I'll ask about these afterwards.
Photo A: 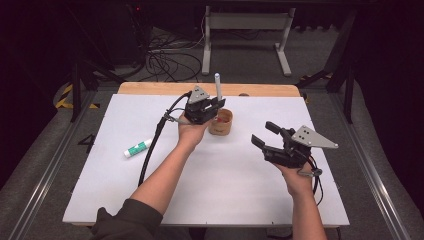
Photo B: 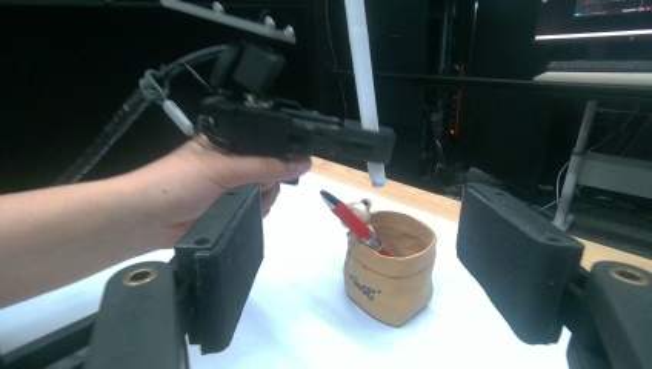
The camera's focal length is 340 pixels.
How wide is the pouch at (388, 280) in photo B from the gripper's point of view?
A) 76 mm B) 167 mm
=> A
